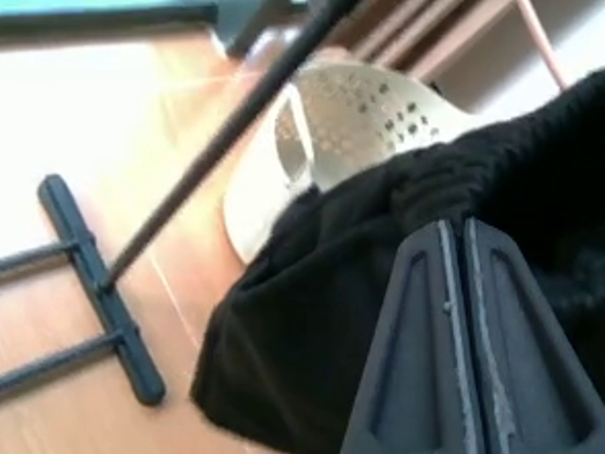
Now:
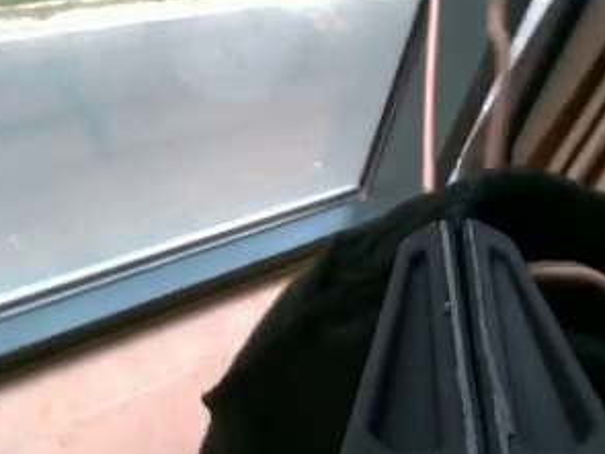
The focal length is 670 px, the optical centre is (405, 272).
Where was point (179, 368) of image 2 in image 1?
out of view
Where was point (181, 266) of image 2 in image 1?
out of view
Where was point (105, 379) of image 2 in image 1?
out of view
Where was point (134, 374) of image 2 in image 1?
out of view
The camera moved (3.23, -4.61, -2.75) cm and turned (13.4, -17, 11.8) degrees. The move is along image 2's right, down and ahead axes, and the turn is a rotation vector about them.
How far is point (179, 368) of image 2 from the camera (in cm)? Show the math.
In image 1: out of view, so can't triangulate
Depth by eye ≈ 125.4 cm
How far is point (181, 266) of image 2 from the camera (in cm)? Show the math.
In image 1: out of view, so can't triangulate
Depth by eye ≈ 135.2 cm
